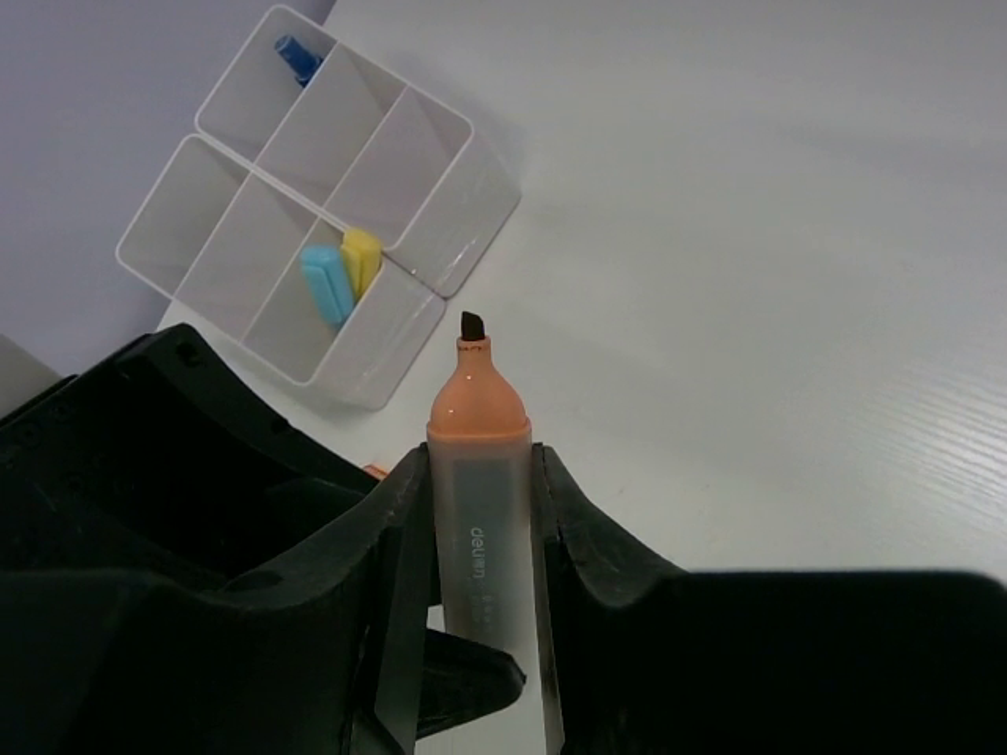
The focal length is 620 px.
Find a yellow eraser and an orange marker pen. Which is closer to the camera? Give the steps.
Yellow eraser: at (362, 247), depth ≈ 35.2 cm
Orange marker pen: at (480, 428), depth ≈ 13.4 cm
Comparison: 13.4 < 35.2
Answer: orange marker pen
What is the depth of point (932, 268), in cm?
29.2
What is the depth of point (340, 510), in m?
0.167
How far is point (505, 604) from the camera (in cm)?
14.7
